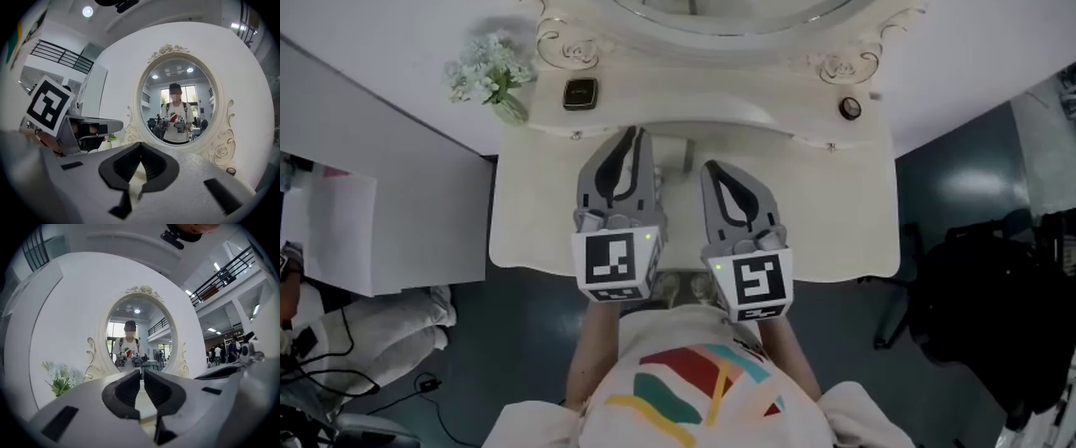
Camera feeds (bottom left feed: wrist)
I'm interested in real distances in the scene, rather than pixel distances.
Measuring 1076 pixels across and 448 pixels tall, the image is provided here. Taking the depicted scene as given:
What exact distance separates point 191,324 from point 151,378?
81.2 centimetres

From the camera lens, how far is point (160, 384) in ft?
0.21

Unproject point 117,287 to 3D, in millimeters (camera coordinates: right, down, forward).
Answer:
(-167, -360, 407)

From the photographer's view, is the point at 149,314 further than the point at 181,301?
No

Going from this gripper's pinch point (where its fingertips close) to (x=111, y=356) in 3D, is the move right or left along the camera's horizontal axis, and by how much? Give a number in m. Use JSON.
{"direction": "left", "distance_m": 0.153}

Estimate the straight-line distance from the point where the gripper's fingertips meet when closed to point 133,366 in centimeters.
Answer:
25.8

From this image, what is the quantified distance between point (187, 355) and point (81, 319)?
29.18 inches

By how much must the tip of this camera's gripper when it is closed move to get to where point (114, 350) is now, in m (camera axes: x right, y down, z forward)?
(-0.146, 0.021, 0.215)

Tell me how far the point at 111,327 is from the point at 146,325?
225 mm

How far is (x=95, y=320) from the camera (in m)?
0.30

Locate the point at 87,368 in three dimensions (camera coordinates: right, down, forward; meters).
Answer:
(-0.241, 0.149, 0.235)

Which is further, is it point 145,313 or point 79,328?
point 145,313

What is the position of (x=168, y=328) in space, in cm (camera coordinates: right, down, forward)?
(21.7, -6.0, 49.2)

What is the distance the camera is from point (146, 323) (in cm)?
46.2

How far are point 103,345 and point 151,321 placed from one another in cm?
35.6

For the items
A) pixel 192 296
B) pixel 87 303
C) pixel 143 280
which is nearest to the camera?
pixel 87 303

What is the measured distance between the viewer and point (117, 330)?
0.37 metres

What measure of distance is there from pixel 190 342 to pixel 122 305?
0.63 meters

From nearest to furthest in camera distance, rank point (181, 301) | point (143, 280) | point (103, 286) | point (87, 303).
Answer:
point (87, 303)
point (103, 286)
point (143, 280)
point (181, 301)

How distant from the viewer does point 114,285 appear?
1.342ft

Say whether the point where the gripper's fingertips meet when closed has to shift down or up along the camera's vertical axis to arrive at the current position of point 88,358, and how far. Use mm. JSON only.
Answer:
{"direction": "down", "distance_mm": 49}

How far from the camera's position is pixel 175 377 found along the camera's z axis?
6.5 cm

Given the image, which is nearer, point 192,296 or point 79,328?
point 79,328

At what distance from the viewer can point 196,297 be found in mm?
2202

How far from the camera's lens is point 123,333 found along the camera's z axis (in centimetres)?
37.9

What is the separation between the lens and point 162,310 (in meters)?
0.51

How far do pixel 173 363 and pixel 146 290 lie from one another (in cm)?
54.9
